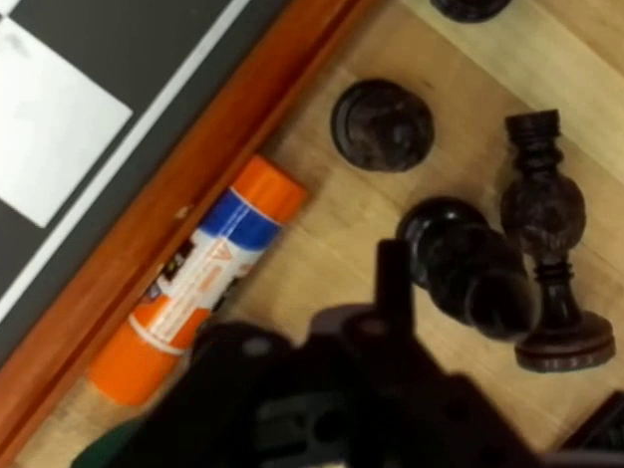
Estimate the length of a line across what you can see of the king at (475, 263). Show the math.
Actual span: about 2.5 cm
Edge pixels: (437, 307), (503, 234)
Span in the image = sqrt((503 - 437)^2 + (307 - 234)^2) = 98 px
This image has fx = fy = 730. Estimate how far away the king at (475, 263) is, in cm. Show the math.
Depth = focal length * actual span / span in the image = 730 * 2.5 / 98 = 18.6 cm
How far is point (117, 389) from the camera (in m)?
0.209
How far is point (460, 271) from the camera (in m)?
0.177
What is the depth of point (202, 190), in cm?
20.8
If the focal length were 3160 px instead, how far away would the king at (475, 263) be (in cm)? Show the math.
Depth = focal length * actual span / span in the image = 3160 * 2.5 / 98 = 80.6 cm
